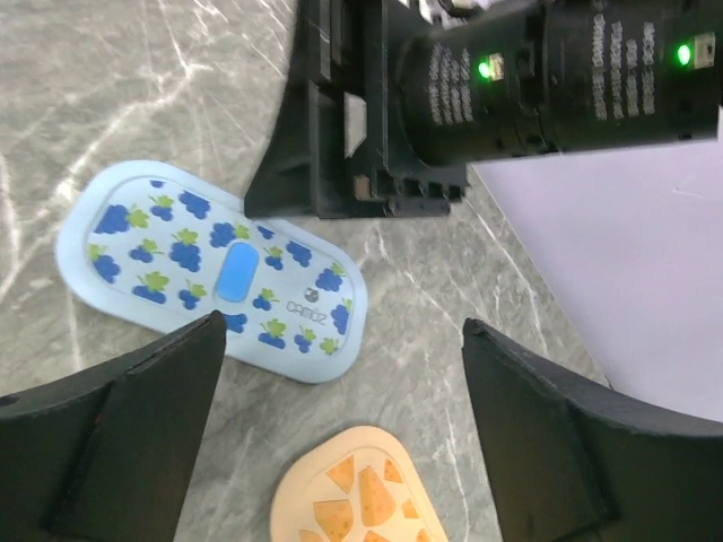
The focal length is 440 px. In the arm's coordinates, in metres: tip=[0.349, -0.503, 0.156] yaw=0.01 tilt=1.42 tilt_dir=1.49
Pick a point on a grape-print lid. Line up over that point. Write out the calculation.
Grape-print lid: pixel (159, 248)
Where the gripper would land: (219, 402)
Offset right in the image ≈ -0.052 m
Offset up in the image ≈ 0.077 m
Image right, in the arm's axes = (cos(yaw), sin(yaw)) = (cos(0.01), sin(0.01)) = (1.000, 0.010)
Image up, in the arm's axes = (-sin(yaw), cos(yaw)) = (-0.010, 1.000)
Move = offset right × image right + offset up × image up = -0.052 × (1.000, 0.010) + 0.077 × (-0.010, 1.000) = (-0.053, 0.076) m
Target = tip + move = (0.349, -0.503) + (-0.053, 0.076) = (0.296, -0.427) m
Length of the move = √((-0.053)² + 0.076²) = 0.093 m
Lined up already (within 0.02 m)? 0.093 ≥ 0.02, so no
